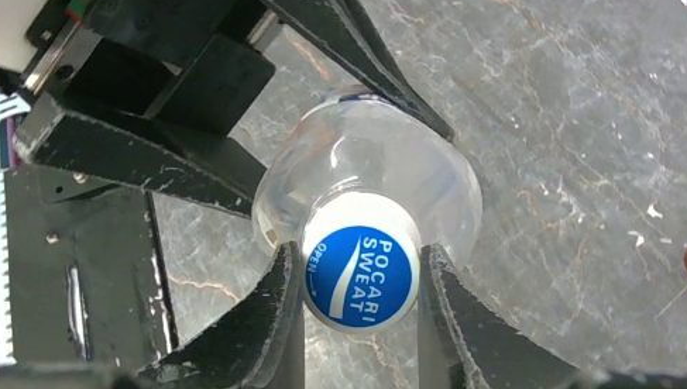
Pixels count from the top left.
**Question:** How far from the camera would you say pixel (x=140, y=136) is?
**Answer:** 20.0 centimeters.

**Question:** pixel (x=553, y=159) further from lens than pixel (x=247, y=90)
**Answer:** Yep.

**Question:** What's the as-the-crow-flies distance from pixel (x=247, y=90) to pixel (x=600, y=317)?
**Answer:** 28.3 centimeters.

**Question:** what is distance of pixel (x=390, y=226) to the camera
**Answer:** 13.6 centimeters.

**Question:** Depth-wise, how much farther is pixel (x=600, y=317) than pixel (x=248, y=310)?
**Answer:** 29.6 centimeters.

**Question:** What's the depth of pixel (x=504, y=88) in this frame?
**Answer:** 48.6 centimeters.

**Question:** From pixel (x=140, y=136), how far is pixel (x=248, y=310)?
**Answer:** 11.7 centimeters.

